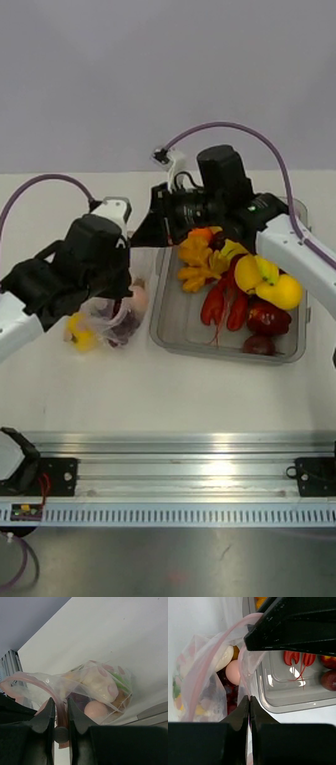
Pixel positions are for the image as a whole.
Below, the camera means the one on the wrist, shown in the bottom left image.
**Question:** Would you say the zip-top bag @ (101, 681) is left or right of the gripper?
**Answer:** right

**Question:** Along the gripper's pointing direction, how far is the fingertip plane from the zip-top bag @ (101, 681)? No need to be exact.
**Answer:** approx. 92 mm

